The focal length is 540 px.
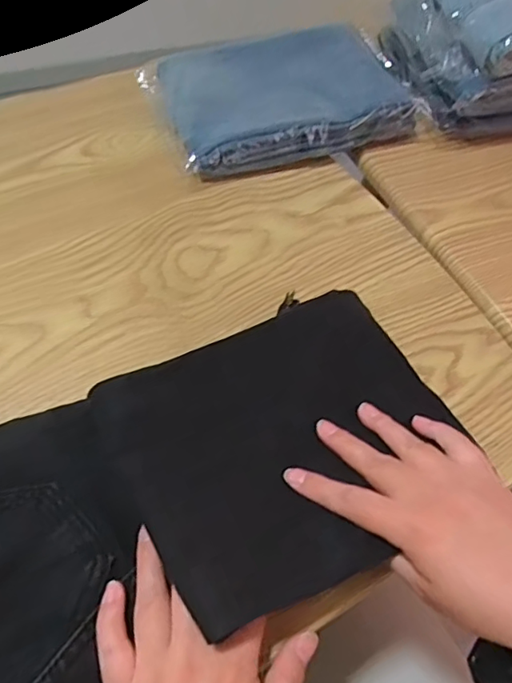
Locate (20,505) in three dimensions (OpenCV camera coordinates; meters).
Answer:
(-0.138, 0.096, 0.313)

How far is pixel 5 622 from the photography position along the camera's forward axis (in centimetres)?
28.3

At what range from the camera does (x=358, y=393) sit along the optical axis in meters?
0.368

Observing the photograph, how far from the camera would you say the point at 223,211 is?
1.630 ft

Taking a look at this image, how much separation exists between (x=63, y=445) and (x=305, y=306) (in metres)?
0.188

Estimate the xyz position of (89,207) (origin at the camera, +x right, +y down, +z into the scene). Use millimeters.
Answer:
(-152, -122, 488)

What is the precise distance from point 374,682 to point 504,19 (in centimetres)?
60.6

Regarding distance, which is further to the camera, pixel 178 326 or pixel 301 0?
pixel 301 0

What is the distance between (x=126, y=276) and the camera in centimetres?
44.5

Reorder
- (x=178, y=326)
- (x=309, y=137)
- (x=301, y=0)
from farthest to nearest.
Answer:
(x=301, y=0)
(x=309, y=137)
(x=178, y=326)

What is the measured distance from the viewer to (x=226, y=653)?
268 millimetres

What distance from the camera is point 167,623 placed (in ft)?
0.920

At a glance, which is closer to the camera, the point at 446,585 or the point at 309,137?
the point at 446,585

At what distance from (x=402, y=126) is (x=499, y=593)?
0.450m

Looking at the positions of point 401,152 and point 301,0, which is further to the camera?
point 301,0

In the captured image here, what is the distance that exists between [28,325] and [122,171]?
188 millimetres

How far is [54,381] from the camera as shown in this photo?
1.266 feet

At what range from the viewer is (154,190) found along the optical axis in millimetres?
506

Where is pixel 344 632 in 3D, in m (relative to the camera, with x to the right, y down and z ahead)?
(0.077, 0.253, 0.467)

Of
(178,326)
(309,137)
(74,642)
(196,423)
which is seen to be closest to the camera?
(74,642)

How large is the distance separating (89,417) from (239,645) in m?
0.159

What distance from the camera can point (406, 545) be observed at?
0.284 meters

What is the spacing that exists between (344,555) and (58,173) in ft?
1.390
